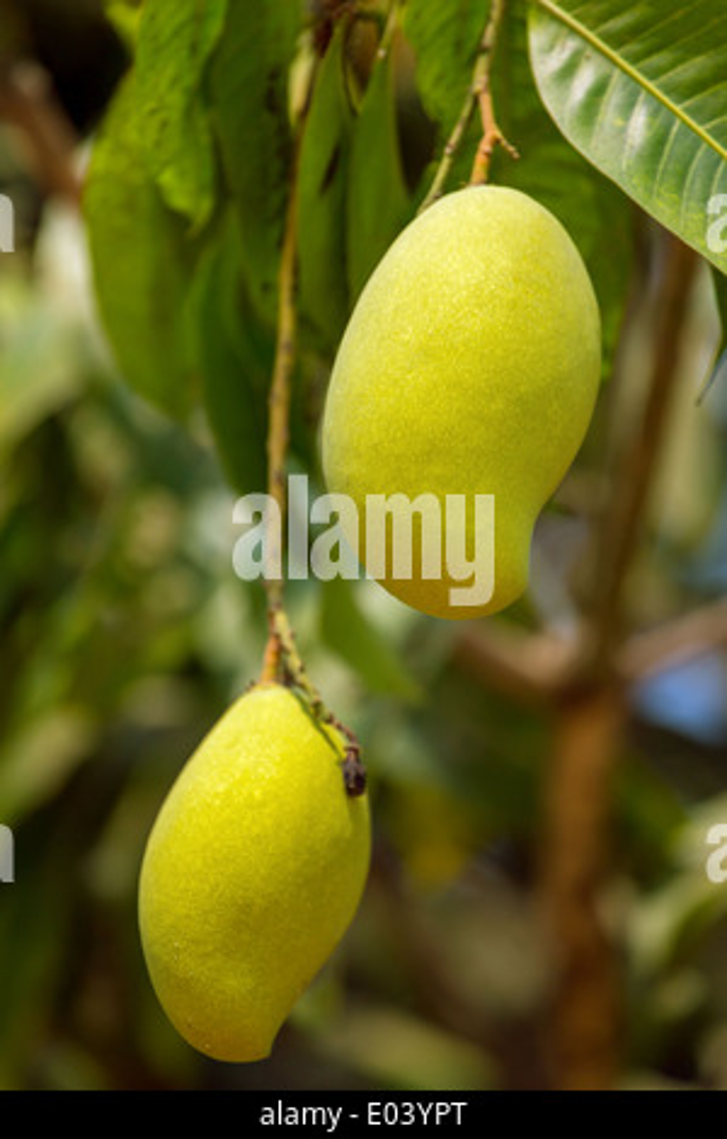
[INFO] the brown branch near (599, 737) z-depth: 46.9 in
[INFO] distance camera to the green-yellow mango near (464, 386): 23.1 in
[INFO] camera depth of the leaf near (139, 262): 33.6 in
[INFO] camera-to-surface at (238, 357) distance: 32.7 in
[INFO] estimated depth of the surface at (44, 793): 53.0 in
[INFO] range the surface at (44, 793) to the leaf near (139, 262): 22.0 in
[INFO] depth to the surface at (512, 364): 23.2 in
